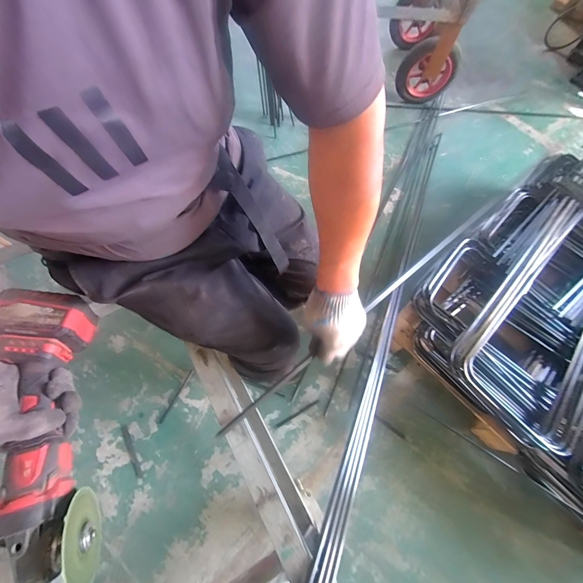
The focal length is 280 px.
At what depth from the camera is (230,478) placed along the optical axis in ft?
3.038

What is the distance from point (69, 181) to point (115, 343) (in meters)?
1.024

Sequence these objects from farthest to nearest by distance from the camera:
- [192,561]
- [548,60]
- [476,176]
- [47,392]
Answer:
[548,60], [476,176], [192,561], [47,392]

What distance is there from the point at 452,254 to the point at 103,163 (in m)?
1.078

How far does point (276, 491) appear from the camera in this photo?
1.500ft

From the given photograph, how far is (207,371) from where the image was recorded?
524 millimetres

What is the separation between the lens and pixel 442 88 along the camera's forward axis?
144.4cm

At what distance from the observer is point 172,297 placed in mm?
440

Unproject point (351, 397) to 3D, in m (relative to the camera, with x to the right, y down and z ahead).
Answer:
(0.219, 0.388, 1.022)

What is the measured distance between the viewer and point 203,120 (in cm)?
26.0

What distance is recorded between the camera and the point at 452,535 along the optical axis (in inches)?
34.26

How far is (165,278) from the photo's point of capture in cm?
42.7

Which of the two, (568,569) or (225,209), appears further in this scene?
(568,569)

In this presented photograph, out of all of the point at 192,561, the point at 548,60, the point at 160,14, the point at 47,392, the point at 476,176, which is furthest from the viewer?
the point at 548,60

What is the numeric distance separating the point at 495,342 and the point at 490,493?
0.492 meters

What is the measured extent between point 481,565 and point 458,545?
0.078 m

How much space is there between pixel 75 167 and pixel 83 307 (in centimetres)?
30.2

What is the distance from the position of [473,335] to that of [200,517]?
1042 millimetres

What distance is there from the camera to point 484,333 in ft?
2.939

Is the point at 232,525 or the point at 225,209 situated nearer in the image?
the point at 225,209

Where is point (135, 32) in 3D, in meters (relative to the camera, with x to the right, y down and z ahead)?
(-0.095, -0.158, 0.170)

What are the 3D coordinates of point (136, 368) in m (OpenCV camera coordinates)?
(-0.583, 0.288, 1.046)

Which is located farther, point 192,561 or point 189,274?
point 192,561
